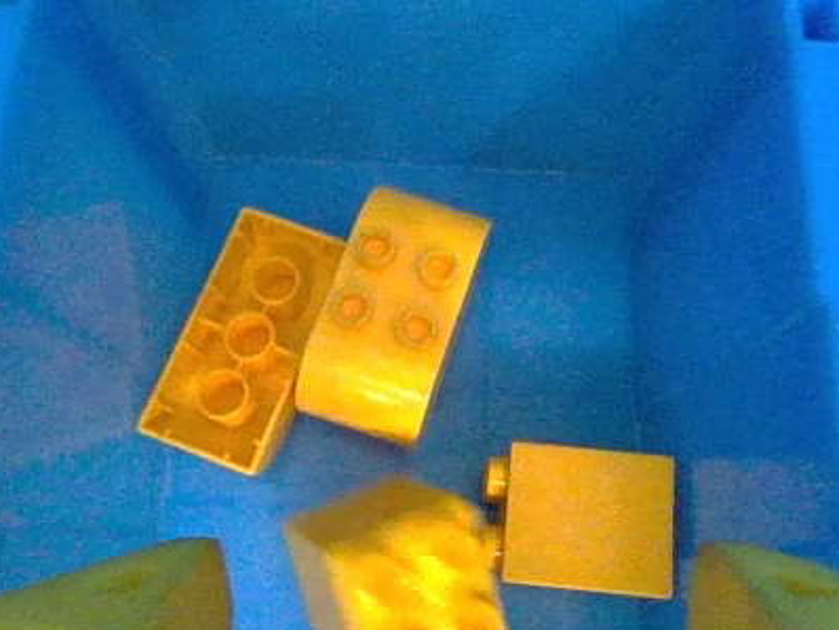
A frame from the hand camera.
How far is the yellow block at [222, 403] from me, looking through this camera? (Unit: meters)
It's about 0.205 m away.

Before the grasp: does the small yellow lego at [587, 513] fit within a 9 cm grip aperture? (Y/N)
Y

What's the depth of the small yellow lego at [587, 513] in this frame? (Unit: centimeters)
The depth is 18.8 cm.

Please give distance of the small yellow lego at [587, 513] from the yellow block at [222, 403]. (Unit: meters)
Close to 0.093 m.

